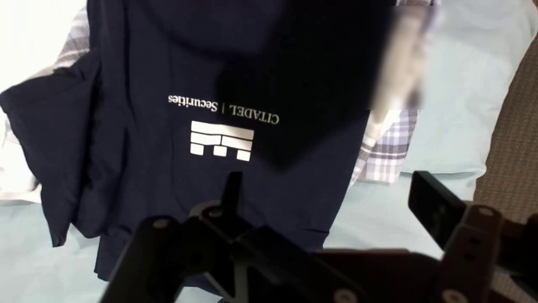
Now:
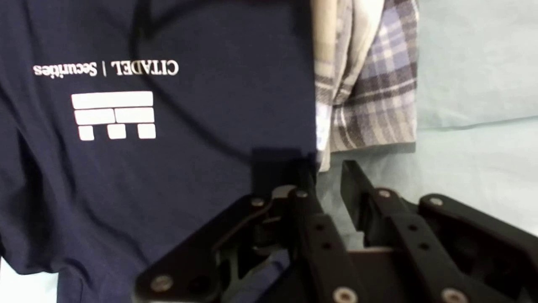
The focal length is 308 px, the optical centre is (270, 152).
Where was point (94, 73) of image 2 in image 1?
[214, 109]
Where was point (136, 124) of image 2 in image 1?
[236, 149]
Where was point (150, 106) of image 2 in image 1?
[250, 140]
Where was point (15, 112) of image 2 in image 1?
[136, 122]
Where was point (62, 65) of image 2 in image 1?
[189, 98]
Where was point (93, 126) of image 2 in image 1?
[204, 146]
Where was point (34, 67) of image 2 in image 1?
[169, 96]
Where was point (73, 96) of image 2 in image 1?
[193, 121]
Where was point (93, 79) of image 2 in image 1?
[212, 113]
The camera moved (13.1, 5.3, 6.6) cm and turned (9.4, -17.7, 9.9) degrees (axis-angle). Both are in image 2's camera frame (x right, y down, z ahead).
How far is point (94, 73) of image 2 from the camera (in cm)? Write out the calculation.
Same point in image 1: (214, 109)
Lens distortion: small
With the camera's turn undone = (214, 109) rotated by (-9.4, 17.7, -9.9) degrees = (308, 162)
Parallax in x = 308 − 94 = 214 px
Pixels from centre = 308 − 270 = 38 px
Depth = (focal length × move right − pixels from centre × move ahead) / parallax = (308 × 13.1 − 38 × 6.6) / 214 = (4034.8 − 250.8) / 214 = 3784 / 214 = 17.7 cm
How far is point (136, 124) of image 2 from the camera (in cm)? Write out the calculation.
Same point in image 1: (236, 149)
Lens distortion: small
With the camera's turn undone = (236, 149) rotated by (-9.4, 17.7, -9.9) degrees = (337, 198)
Parallax in x = 337 − 136 = 201 px
Pixels from centre = 337 − 270 = 67 px
Depth = (focal length × move right − pixels from centre × move ahead) / parallax = (308 × 13.1 − 67 × 6.6) / 201 = (4034.8 − 442.2) / 201 = 3592.6 / 201 = 17.9 cm
